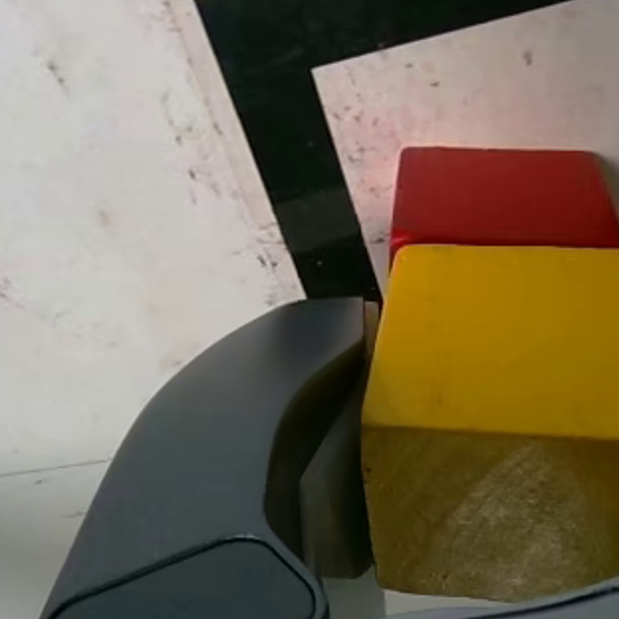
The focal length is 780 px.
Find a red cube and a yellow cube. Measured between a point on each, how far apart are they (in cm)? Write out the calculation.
Red cube: at (500, 199), depth ≈ 14.1 cm
Yellow cube: at (520, 354), depth ≈ 10.2 cm
Difference in the image plane ≈ 3.1 cm
Depth difference = 14.1 − 10.2 = 3.9 cm
Distance = √(difference in the image plane² + depth difference²) = √(3.1² + 3.9²) = 5.0 cm
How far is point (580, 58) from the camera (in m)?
0.147
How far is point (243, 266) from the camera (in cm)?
18.4
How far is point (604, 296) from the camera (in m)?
0.108
